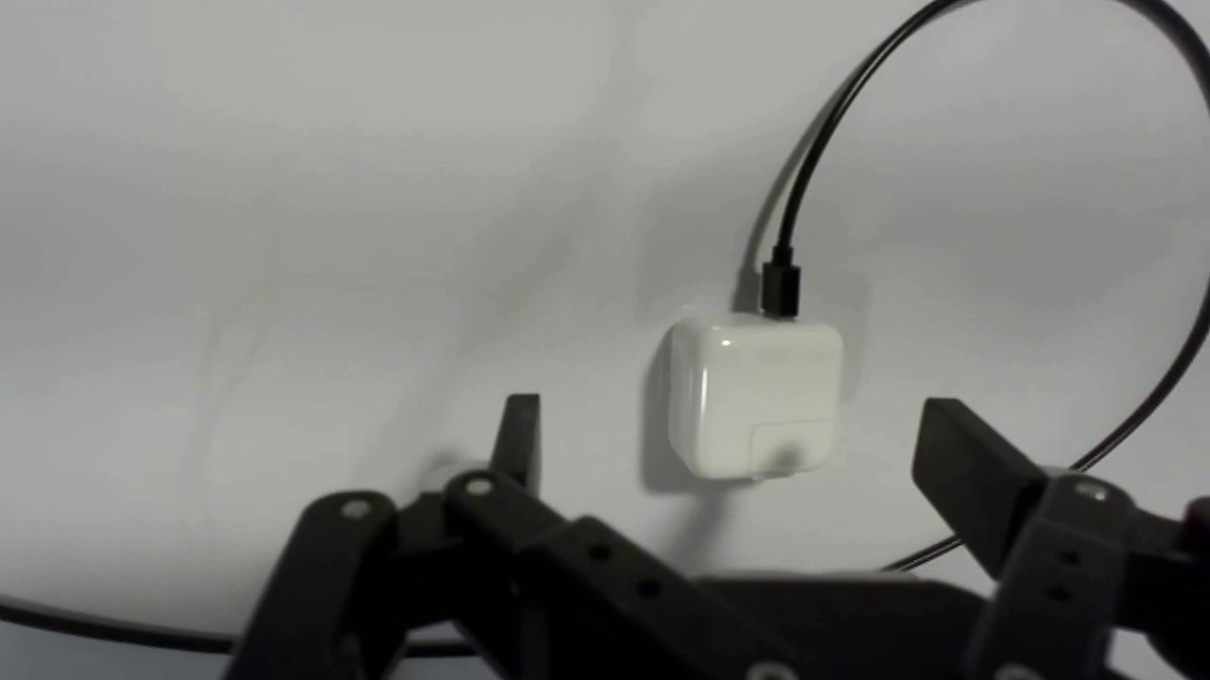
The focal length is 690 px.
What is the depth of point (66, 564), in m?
0.20
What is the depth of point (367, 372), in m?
0.20
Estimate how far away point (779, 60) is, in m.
0.20
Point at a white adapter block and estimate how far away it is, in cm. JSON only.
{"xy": [753, 365], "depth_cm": 20.0}
